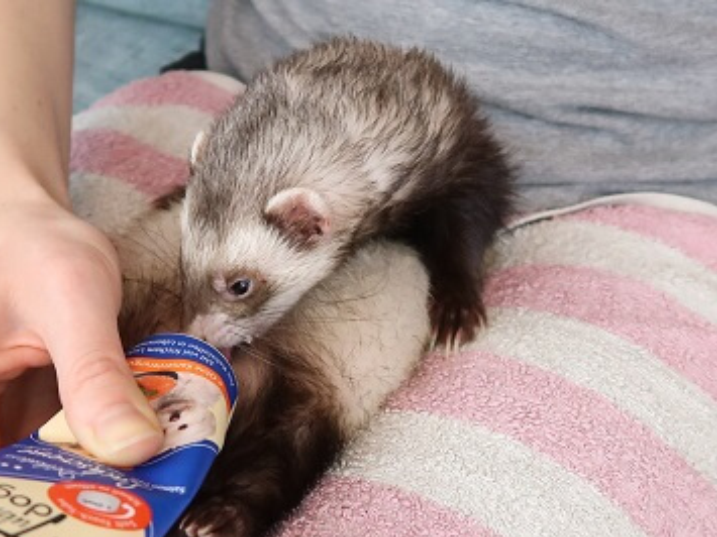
[INFO] depth to the ferret at <340, 188>: 71.5 cm.
